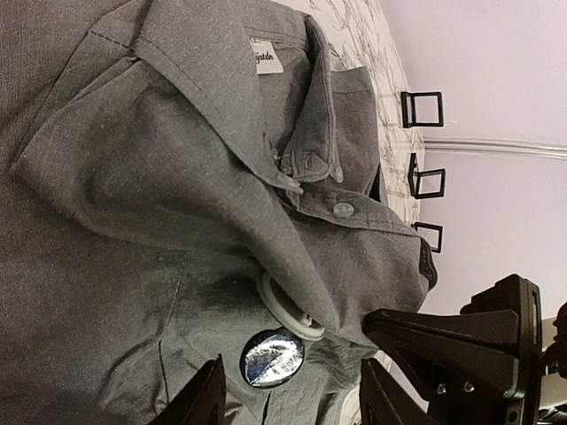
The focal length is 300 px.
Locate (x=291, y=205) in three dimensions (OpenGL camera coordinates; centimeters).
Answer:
(0.1, 0.7, -16.0)

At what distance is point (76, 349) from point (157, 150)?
7.8cm

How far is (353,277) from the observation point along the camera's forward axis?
0.483 feet

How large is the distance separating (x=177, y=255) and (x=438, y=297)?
29.95 inches

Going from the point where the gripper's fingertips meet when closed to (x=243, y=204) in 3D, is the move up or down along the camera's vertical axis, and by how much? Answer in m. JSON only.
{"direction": "up", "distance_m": 0.058}

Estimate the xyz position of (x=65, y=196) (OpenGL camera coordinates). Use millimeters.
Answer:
(-66, 7, -71)

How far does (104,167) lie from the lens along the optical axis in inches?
3.15

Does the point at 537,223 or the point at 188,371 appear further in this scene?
the point at 537,223

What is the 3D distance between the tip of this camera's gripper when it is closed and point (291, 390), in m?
0.160

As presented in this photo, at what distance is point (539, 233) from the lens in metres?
0.606

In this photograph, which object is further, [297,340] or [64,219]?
[297,340]

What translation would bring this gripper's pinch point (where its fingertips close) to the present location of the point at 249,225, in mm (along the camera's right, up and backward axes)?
(-14, 51, -5)

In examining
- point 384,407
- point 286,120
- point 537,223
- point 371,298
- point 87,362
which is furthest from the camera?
point 537,223

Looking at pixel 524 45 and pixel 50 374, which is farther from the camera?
pixel 524 45

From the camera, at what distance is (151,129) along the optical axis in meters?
0.085

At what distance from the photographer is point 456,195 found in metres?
0.760

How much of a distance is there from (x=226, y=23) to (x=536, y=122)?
0.816 meters

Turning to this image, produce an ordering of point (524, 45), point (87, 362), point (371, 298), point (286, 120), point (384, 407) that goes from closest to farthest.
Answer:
point (384, 407) → point (87, 362) → point (371, 298) → point (286, 120) → point (524, 45)

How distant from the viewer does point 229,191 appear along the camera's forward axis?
9.7cm

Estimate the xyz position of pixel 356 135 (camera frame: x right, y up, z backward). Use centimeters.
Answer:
(5.2, 6.4, -22.2)

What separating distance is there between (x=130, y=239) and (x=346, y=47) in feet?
0.927

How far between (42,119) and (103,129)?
24mm

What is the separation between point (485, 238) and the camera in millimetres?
687

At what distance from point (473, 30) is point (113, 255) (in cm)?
60.7

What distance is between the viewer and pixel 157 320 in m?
0.114

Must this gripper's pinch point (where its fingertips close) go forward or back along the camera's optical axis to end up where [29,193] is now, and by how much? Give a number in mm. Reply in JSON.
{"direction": "back", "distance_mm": 24}

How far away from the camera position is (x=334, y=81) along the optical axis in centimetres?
22.9
